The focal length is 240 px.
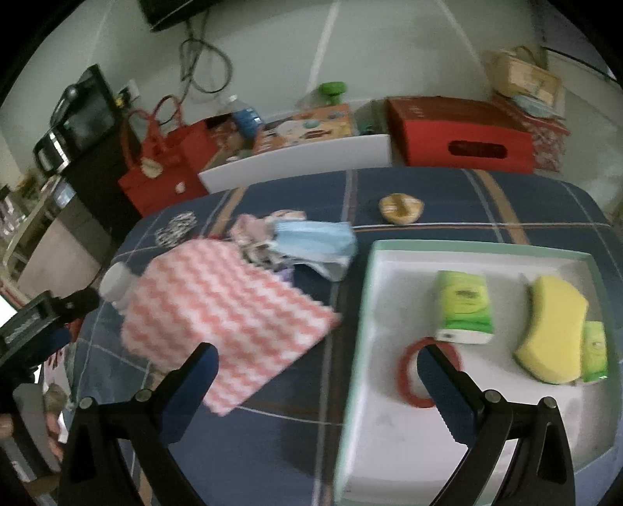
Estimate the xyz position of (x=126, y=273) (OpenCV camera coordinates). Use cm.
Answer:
(-22.8, -0.1, 22.3)

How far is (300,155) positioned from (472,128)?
366 mm

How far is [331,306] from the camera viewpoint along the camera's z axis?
0.235 meters

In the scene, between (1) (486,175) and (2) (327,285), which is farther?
(1) (486,175)

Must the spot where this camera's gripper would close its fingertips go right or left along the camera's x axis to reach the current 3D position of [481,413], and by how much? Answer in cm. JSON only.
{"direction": "right", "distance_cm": 5.3}

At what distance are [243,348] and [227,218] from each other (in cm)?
26.8

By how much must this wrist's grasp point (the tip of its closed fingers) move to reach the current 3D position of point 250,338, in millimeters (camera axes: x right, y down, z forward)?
(-51, 13, 48)

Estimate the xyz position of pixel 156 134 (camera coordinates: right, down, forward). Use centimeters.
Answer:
(-37.4, -33.3, 40.0)

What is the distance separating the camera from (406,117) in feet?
1.266

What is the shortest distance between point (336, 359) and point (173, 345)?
137 millimetres

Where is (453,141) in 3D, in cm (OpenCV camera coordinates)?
(28.2, -27.3, 37.3)

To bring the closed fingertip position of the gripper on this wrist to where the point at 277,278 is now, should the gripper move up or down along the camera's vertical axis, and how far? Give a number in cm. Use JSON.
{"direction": "up", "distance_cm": 3.3}

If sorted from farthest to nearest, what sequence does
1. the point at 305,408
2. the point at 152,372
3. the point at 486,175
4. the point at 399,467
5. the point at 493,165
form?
the point at 493,165, the point at 486,175, the point at 152,372, the point at 305,408, the point at 399,467

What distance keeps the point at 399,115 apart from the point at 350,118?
0.111 meters

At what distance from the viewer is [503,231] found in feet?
0.759

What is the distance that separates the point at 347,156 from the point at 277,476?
1.558 feet

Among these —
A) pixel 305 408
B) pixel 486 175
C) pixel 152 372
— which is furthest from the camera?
pixel 486 175

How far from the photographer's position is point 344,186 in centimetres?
35.3

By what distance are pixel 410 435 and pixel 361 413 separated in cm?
4.6

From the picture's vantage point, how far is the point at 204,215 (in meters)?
0.406

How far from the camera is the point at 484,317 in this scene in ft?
0.501

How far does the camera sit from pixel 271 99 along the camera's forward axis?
0.569m

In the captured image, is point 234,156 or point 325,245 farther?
point 234,156

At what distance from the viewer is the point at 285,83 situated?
0.529 m

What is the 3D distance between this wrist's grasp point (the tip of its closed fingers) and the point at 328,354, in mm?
87

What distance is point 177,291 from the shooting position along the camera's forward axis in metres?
0.154

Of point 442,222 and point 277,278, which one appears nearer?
point 277,278
